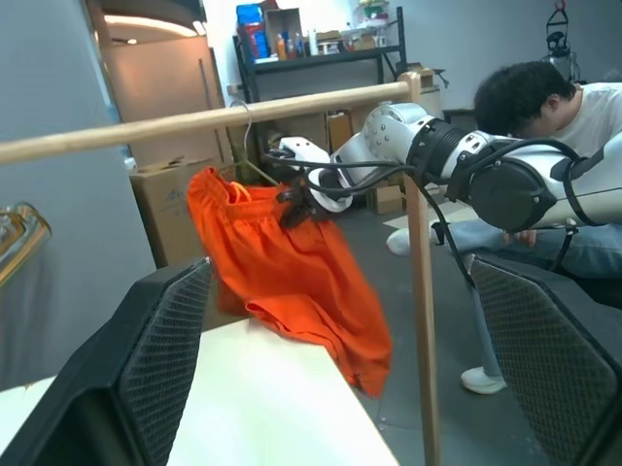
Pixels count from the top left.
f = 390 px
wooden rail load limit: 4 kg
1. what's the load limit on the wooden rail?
4 kg
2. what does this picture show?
A white robot arm is holding an orange garment by a wooden clothes rack, with a person sitting in the background.
3. What's the distance from my viewpoint to the spot at pixel (375, 91)?
Around 51 cm.
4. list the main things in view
orange garment, wooden rack, robot arm, white table, shelf, cardboard boxes, seated person
5. How far is the orange shorts at (291, 261) from where the picture was taken?
Around 50 cm.
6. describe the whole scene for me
It's an indoor workspace with a wooden rail across the view and a white and black robot arm gripping a piece of orange clothing over the corner of a white table. Behind it are cardboard boxes and a dark shelf full of supplies, and a dark-haired person in a white top sits on the right with their head down. Black gripper fingers frame the bottom of the shot.
